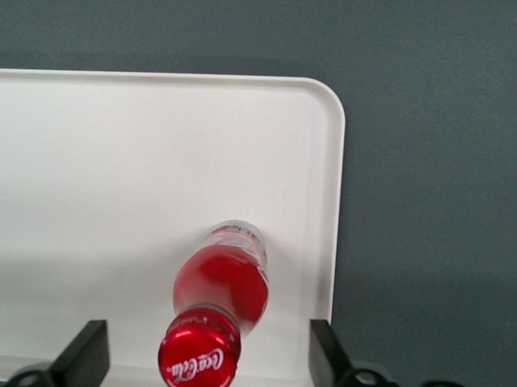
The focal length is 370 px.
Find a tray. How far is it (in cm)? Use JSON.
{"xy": [71, 187], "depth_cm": 31.1}
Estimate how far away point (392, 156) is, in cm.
29.9
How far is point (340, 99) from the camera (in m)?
0.297
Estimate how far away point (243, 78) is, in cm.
29.2
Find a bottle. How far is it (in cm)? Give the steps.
Position in the image: (220, 292)
Opposite edges: (173, 290), (253, 327)
Size in pixels = sqrt((253 - 173)^2 + (327 - 290)^2) = 88 px
Actual size: about 4.3 cm
Distance = focal length * actual size / size in pixels = 370 * 4.3 / 88 = 18.1 cm
